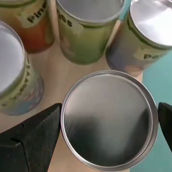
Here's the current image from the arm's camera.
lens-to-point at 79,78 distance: 22.1 centimeters
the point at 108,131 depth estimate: 10.6 centimeters
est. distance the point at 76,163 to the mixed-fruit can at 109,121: 11.5 centimeters
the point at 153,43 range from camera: 14.0 centimeters
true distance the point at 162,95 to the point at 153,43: 16.5 centimeters
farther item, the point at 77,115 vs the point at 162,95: the point at 162,95
